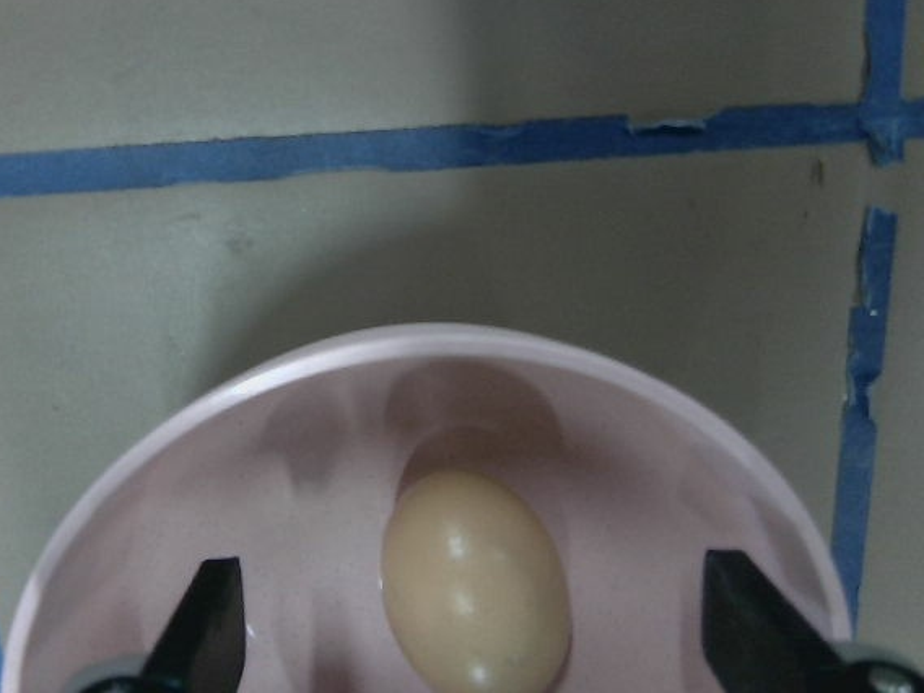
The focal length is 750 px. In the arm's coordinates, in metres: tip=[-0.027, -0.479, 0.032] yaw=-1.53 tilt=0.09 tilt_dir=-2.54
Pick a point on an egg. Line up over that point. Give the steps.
Egg: pixel (472, 581)
Going straight down, the gripper lands at: (462, 559)
Gap right in the image ~ 0.002 m
Gap up in the image ~ -0.005 m
Image right, in the arm's axes = (cos(yaw), sin(yaw)) = (cos(-1.53), sin(-1.53)) = (0.041, -0.999)
Image up, in the arm's axes = (-sin(yaw), cos(yaw)) = (0.999, 0.041)
Move = gap right * image right + gap up * image up = 0.002 * (0.041, -0.999) + (-0.005) * (0.999, 0.041) = (-0.005, -0.002) m
Target = tip + move = (-0.027, -0.479) + (-0.005, -0.002) = (-0.032, -0.481) m
Length of the move = sqrt((-0.005)**2 + (-0.002)**2) = 0.005 m
Lined up before moving (within 0.02 m)? 0.005 < 0.02, so yes
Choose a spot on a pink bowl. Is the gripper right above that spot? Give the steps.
Pink bowl: pixel (290, 467)
Going straight down, the gripper lands at: (462, 559)
Gap right in the image ~ -0.039 m
Gap up in the image ~ 0.016 m
Image right, in the arm's axes = (cos(yaw), sin(yaw)) = (cos(-1.53), sin(-1.53)) = (0.041, -0.999)
Image up, in the arm's axes = (-sin(yaw), cos(yaw)) = (0.999, 0.041)
Move = gap right * image right + gap up * image up = -0.039 * (0.041, -0.999) + 0.016 * (0.999, 0.041) = (0.014, 0.040) m
Target = tip + move = (-0.027, -0.479) + (0.014, 0.040) = (-0.013, -0.439) m
Length of the move = sqrt(0.014**2 + 0.040**2) = 0.042 m
Lined up (within 0.02 m)? 0.042 >= 0.02, so no
